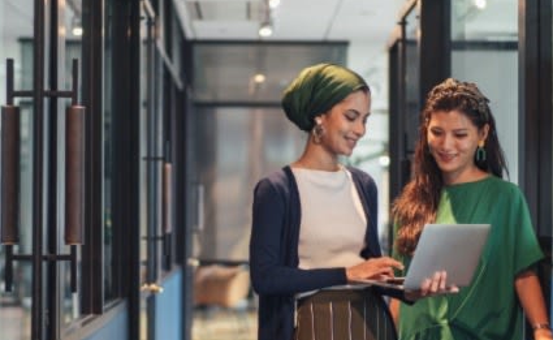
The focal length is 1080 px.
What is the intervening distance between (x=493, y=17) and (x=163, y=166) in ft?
9.50

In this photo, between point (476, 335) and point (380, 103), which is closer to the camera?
point (476, 335)

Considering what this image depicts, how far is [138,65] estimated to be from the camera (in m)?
4.50

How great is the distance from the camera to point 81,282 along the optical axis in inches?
146

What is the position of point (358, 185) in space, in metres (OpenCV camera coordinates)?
(0.21, 0.04, 2.80)

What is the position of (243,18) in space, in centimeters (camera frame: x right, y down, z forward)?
(-27, -125, 897)

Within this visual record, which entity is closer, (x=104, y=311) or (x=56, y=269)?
(x=56, y=269)

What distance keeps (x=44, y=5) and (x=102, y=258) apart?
3.82ft

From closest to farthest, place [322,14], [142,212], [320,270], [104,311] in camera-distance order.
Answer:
[320,270] < [104,311] < [142,212] < [322,14]

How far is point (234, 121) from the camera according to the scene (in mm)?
10312

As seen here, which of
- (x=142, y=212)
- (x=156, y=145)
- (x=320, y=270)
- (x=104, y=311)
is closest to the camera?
(x=320, y=270)

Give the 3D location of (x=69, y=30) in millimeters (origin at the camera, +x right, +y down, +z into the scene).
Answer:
(-665, -447, 3474)

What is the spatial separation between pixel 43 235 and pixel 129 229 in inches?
72.3

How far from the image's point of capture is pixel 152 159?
5.89m

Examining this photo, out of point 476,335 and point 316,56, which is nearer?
point 476,335

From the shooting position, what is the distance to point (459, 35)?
424 cm

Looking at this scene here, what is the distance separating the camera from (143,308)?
527cm

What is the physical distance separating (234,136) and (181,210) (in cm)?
140

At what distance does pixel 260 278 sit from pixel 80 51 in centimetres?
143

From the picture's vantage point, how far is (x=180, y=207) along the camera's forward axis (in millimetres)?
9096

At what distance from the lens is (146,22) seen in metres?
5.18

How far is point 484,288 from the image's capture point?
277cm

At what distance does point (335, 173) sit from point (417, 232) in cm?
31
